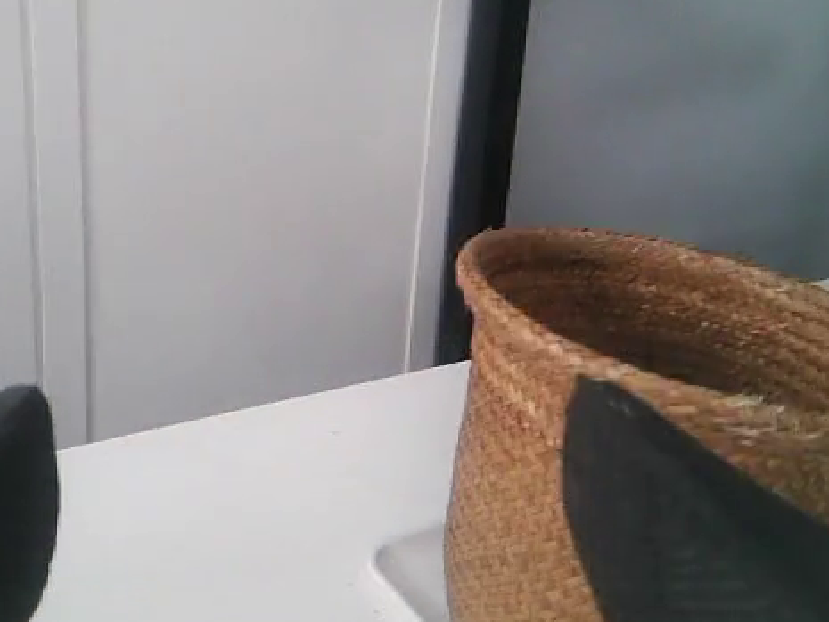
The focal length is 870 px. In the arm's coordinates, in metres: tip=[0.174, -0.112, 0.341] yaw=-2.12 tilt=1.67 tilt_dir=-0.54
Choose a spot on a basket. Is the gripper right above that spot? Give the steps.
Basket: pixel (532, 499)
Where the gripper would land: below the image
Offset right in the image ≈ 0.133 m
Offset up in the image ≈ 0.282 m
Image right, in the arm's axes = (cos(yaw), sin(yaw)) = (cos(-2.12), sin(-2.12)) = (-0.522, -0.853)
Image up, in the arm's axes = (-sin(yaw), cos(yaw)) = (0.853, -0.522)
Move = offset right × image right + offset up × image up = 0.133 × (-0.522, -0.853) + 0.282 × (0.853, -0.522) = (0.171, -0.261) m
Goal = tip + move = (0.174, -0.112) + (0.171, -0.261) = (0.345, -0.373) m
Length of the move = √(0.171² + (-0.261)²) = 0.312 m
Lined up (within 0.02 m)? 0.312 ≥ 0.02, so no
